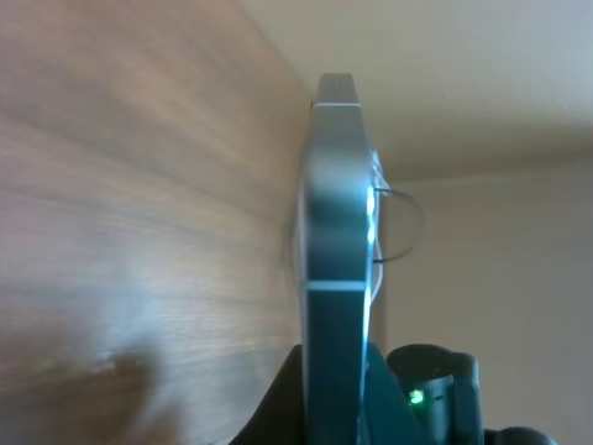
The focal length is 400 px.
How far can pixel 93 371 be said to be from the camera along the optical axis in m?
0.28

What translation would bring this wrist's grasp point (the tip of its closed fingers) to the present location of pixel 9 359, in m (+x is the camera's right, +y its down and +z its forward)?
(-0.165, 0.041, 0.139)

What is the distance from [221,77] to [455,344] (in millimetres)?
781

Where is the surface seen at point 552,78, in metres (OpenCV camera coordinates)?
(0.389, -0.219, 0.570)

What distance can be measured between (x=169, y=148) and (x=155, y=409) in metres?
0.21

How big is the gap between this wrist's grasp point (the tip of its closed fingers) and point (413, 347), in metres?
0.24

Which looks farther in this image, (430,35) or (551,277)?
(551,277)

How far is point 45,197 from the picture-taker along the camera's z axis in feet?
0.84

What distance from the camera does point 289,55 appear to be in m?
0.56

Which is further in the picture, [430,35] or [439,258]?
[439,258]

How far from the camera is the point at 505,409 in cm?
82.0

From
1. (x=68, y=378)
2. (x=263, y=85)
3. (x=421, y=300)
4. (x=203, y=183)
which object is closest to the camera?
(x=68, y=378)

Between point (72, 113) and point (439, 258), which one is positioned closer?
point (72, 113)

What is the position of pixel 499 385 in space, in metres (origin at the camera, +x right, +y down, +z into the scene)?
(0.446, 0.357, 0.835)

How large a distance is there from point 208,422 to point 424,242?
741 mm

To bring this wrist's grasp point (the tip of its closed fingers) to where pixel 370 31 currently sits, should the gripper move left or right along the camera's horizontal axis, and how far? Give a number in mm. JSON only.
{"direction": "right", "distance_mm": 86}

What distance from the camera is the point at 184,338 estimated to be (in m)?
0.35

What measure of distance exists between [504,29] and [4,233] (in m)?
0.55

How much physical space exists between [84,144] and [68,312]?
0.11 m

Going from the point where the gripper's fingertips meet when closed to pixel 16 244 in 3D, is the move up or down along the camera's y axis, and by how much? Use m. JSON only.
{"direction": "up", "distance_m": 0.022}

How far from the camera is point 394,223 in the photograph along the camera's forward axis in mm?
1028

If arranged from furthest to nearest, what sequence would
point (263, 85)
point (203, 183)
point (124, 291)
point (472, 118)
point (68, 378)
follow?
point (472, 118), point (263, 85), point (203, 183), point (124, 291), point (68, 378)

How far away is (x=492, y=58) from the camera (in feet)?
1.77

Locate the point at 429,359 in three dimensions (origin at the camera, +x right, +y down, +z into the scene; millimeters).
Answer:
(98, 101, 286)

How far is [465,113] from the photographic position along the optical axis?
2.242ft

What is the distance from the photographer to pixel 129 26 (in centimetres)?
31.7

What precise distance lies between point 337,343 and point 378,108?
0.68m
